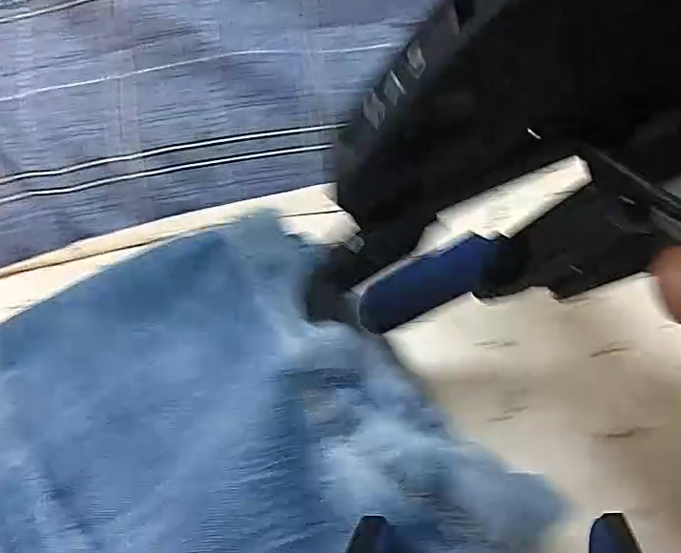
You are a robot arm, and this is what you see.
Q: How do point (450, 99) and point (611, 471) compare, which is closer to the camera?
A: point (450, 99)
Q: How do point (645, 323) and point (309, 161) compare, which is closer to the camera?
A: point (645, 323)
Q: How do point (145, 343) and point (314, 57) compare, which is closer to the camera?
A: point (145, 343)
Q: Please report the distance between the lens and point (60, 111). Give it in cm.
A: 42.3 centimeters
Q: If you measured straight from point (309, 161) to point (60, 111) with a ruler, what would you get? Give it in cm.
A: 21.5 centimeters
